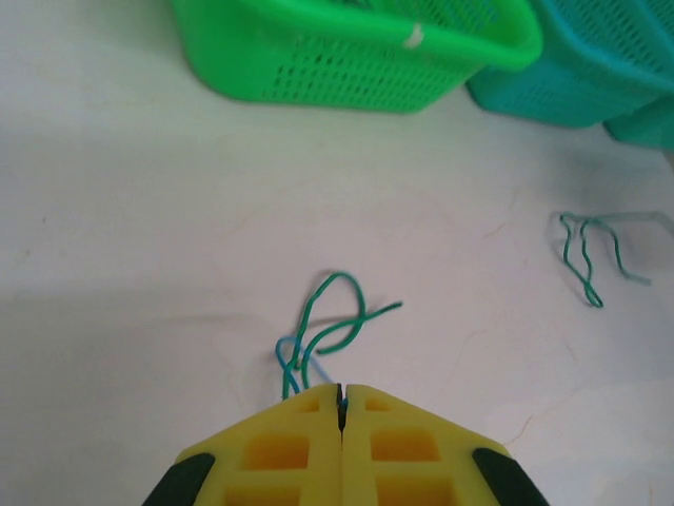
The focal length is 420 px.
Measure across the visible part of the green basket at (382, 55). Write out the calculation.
True size ≈ 22.3 cm
Edges: (186, 55), (537, 55)
Size in pixels = 537 − 186 = 351 px
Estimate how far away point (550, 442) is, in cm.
26.7
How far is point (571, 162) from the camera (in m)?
0.453
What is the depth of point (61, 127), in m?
0.200
